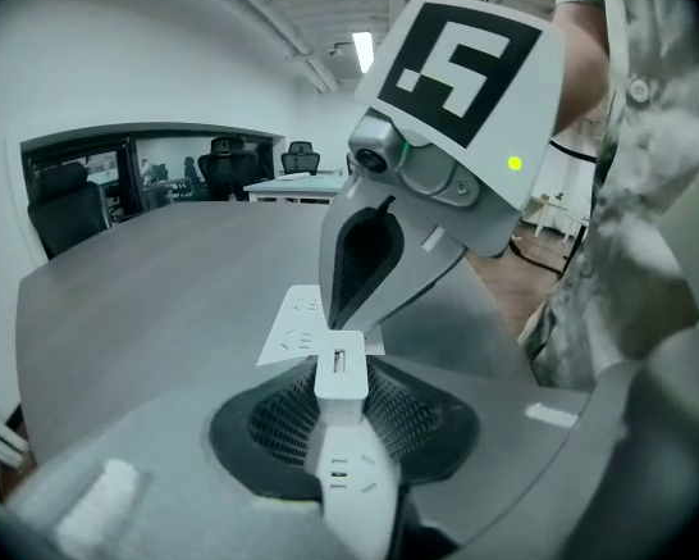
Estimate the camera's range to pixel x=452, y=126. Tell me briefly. 6.6 cm or so.
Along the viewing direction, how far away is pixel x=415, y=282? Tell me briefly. About 11.3 cm from the camera.
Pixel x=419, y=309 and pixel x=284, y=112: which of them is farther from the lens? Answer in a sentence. I'd go with pixel x=284, y=112.
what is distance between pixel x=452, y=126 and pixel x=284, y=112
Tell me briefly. 374.8 cm or so.
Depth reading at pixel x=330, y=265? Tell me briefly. Maybe 13.5 cm.
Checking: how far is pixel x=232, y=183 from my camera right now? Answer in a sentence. I'd say 127.3 cm.
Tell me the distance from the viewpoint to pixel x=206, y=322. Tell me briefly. Roughly 16.6 cm.
